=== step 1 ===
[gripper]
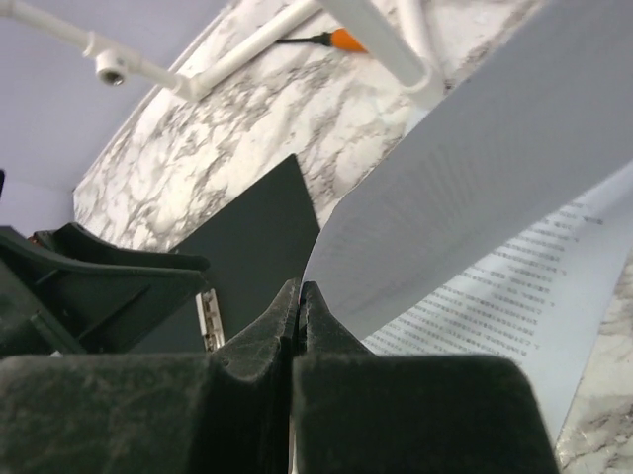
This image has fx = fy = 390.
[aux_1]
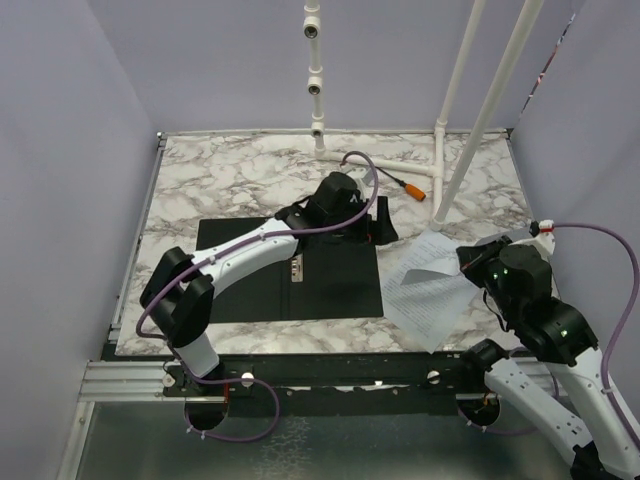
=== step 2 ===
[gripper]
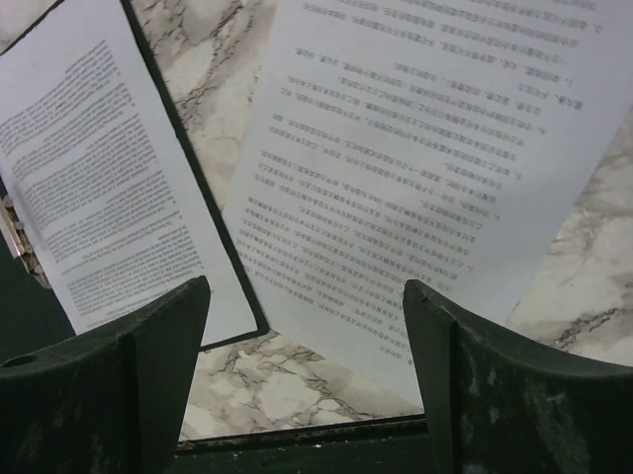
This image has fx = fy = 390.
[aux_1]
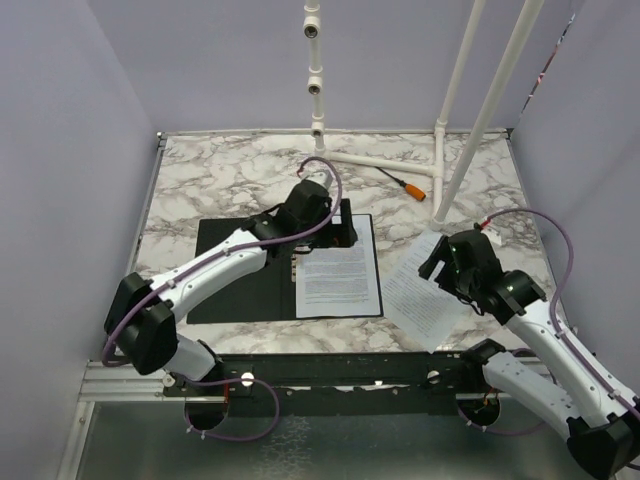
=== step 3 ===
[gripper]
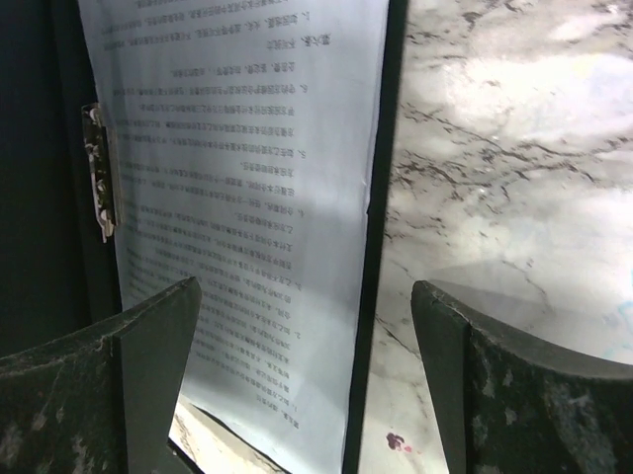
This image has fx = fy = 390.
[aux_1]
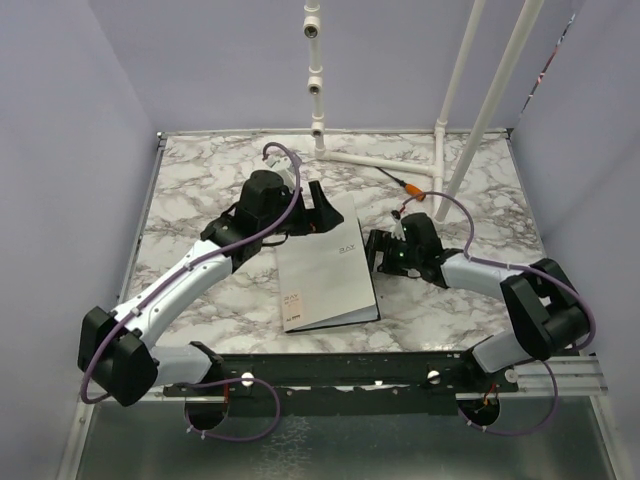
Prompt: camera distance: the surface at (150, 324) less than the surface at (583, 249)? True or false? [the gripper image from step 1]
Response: True.

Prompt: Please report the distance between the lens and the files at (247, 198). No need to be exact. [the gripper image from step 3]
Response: About 0.19 m.

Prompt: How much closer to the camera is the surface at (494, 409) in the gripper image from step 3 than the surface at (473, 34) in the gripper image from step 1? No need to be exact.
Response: 0.29 m.

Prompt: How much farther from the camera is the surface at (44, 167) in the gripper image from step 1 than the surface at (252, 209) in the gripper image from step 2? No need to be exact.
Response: 0.58 m.

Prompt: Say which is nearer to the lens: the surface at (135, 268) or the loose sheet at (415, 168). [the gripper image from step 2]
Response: The loose sheet at (415, 168).

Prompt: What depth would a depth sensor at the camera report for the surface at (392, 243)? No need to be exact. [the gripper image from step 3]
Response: About 0.15 m.

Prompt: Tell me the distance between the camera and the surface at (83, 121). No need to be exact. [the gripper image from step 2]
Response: About 0.32 m.

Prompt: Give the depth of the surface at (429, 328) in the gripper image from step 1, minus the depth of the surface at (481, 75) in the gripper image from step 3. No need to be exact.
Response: 0.24 m.

